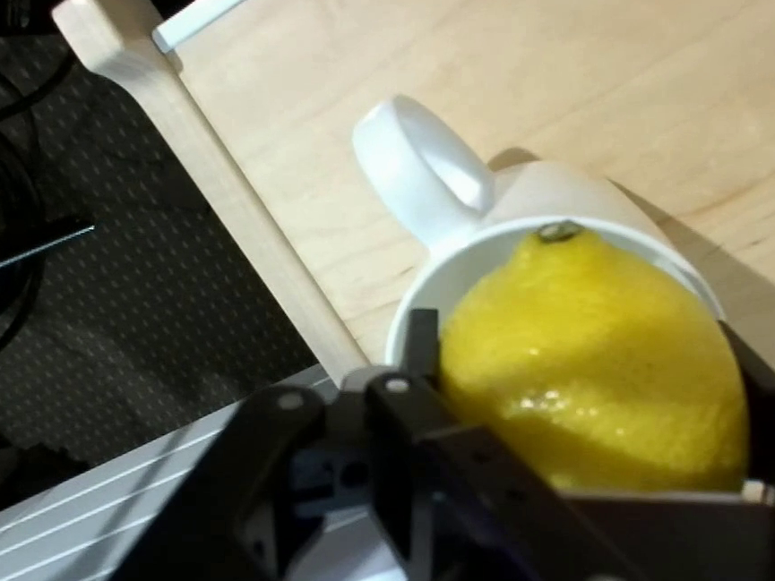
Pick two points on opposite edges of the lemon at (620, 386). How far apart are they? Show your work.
True size ≈ 6.6 cm
Endpoints: (478, 284), (742, 475)
Apparent size = sqrt((742 - 478)^2 + (475 - 284)^2) = 326 px
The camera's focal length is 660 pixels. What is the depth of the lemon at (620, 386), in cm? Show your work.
Distance from the camera = focal length * true size / apparent size = 660 * 6.6 / 326 = 13.4 cm
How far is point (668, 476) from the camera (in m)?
0.118
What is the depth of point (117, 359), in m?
1.173
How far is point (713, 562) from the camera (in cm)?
8.5
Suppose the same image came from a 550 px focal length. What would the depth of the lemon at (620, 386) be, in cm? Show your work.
Distance from the camera = focal length * true size / apparent size = 550 * 6.6 / 326 = 11.1 cm
